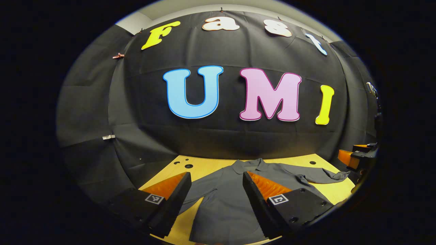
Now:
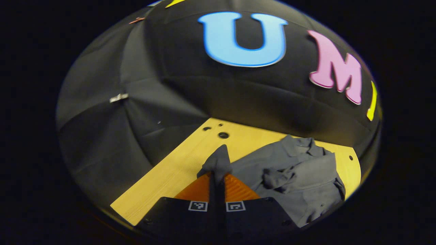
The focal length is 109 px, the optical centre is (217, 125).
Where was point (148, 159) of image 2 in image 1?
[134, 186]
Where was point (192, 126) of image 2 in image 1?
[166, 162]
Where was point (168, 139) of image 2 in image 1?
[148, 171]
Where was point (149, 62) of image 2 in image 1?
[131, 110]
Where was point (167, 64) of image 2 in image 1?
[143, 114]
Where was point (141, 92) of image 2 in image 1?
[126, 135]
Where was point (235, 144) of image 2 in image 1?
[197, 171]
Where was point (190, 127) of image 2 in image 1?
[164, 162]
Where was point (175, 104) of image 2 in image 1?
[151, 145]
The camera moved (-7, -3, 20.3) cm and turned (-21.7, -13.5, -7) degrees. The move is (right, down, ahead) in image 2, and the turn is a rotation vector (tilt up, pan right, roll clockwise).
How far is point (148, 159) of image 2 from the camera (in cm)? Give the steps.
In image 1: (134, 186)
Lens distortion: too large to triangulate
Depth by eye ≈ 55.0 cm
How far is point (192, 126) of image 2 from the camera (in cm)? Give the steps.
In image 1: (166, 162)
Lens distortion: too large to triangulate
Depth by eye ≈ 60.6 cm
